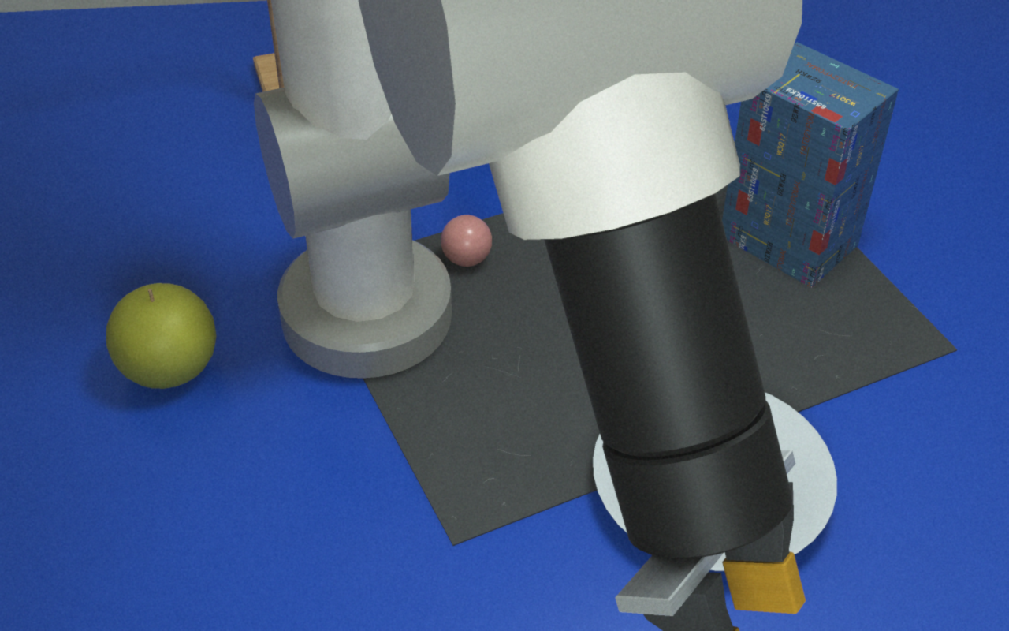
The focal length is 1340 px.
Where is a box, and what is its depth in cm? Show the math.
Pixel: (807, 165)
Opposite edges: (775, 266), (830, 57)
Size in pixels = sqrt((830 - 775)^2 + (266 - 57)^2) = 216 px
True size ≈ 16.5 cm
Distance from the camera = focal length * true size / size in pixels = 1340 * 16.5 / 216 = 102.4 cm
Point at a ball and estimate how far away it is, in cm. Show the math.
Pixel: (466, 240)
Opposite edges: (466, 215), (466, 266)
Size in pixels = 266 - 215 = 51 px
True size ≈ 3.9 cm
Distance from the camera = focal length * true size / size in pixels = 1340 * 3.9 / 51 = 102.5 cm
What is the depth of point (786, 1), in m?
0.38
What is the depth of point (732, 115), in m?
1.19
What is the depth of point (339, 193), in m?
0.85
